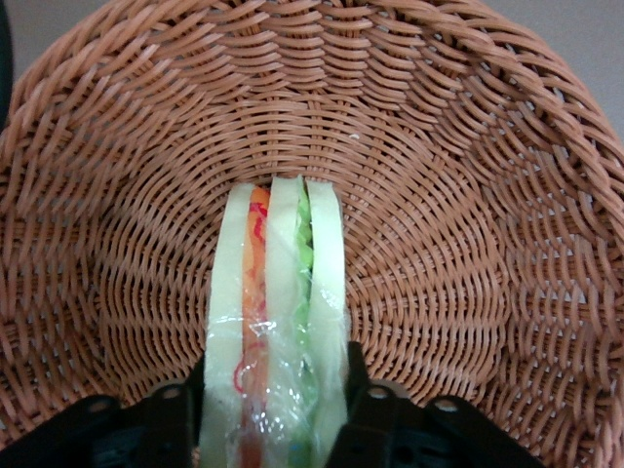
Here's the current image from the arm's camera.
Prompt: Distance from camera to the spot at pixel x=529, y=358: does it exceed 9 cm?
Response: Yes.

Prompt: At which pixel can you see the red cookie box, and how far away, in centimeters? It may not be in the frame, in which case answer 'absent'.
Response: absent

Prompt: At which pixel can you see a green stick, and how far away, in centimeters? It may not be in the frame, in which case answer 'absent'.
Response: absent

